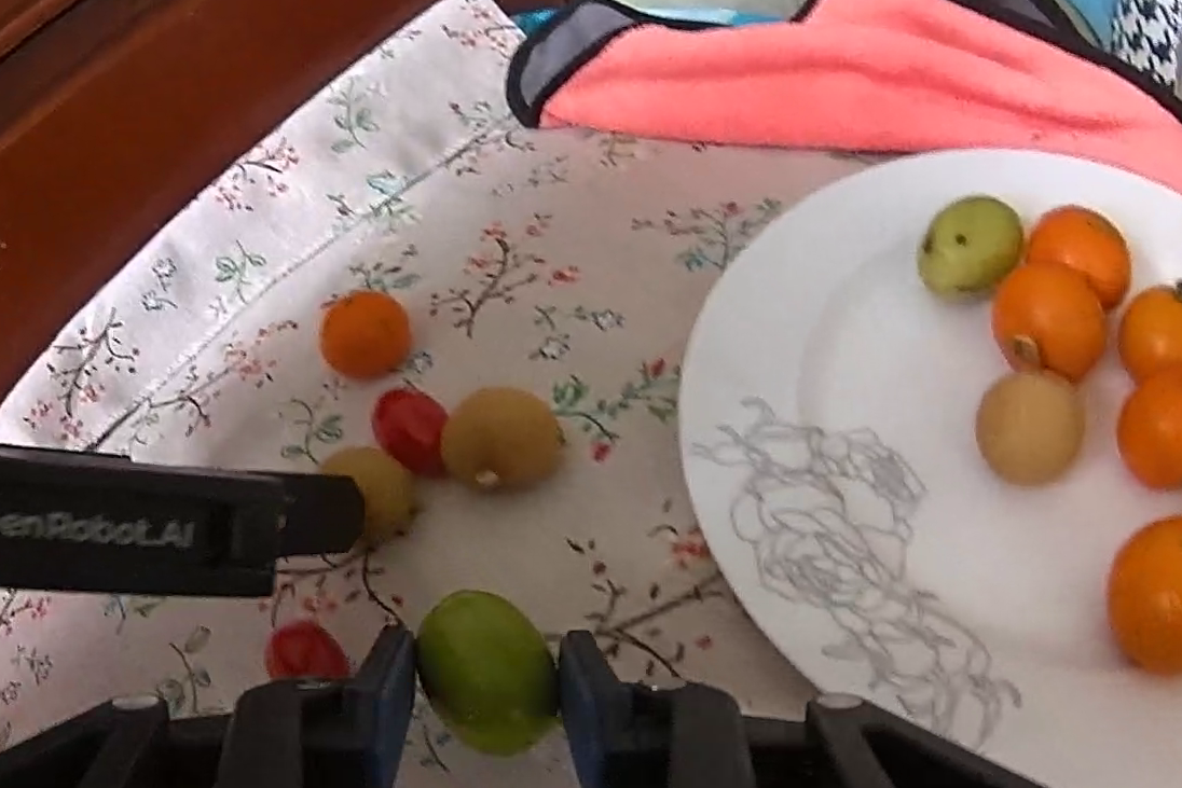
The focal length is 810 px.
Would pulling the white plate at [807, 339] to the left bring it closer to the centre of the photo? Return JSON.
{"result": "yes"}
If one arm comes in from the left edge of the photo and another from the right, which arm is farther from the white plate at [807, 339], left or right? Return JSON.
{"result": "left"}
